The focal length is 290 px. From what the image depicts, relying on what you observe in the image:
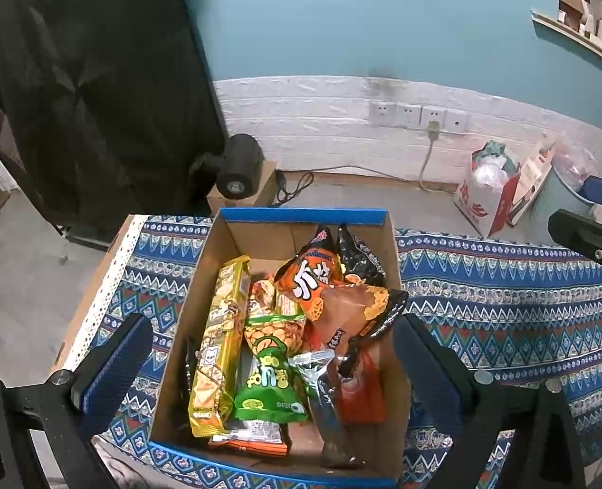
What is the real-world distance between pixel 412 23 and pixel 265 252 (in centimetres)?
72.2

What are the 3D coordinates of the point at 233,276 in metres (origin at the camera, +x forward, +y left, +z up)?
(0.349, 0.082, -0.040)

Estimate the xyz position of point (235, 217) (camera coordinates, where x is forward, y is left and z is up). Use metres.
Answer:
(0.390, 0.089, 0.036)

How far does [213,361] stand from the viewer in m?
0.268

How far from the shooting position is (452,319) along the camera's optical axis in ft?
1.172

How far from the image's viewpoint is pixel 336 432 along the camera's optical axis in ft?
0.843

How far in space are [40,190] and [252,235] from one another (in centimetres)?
61.8

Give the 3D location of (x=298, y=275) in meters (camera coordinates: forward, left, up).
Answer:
(0.314, 0.003, -0.033)

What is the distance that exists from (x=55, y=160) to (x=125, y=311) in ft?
1.340

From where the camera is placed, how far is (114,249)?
47.9 centimetres

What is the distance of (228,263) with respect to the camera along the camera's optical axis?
385 mm

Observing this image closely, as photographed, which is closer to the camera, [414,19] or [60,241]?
[414,19]

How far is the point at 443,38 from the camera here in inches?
23.33

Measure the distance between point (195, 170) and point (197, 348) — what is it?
0.679 m

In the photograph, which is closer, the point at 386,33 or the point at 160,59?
the point at 160,59

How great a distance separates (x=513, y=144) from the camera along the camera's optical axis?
30.82 inches

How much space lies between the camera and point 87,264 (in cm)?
93.3

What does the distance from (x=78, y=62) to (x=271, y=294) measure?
0.547m

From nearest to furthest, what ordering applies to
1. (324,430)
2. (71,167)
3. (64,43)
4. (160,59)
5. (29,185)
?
(324,430) → (64,43) → (71,167) → (160,59) → (29,185)

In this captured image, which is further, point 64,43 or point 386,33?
point 386,33

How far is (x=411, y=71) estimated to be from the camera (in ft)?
2.311

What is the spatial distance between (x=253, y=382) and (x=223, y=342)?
5.4 cm

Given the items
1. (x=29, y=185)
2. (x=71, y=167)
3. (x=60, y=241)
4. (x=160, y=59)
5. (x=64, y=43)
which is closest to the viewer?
(x=64, y=43)
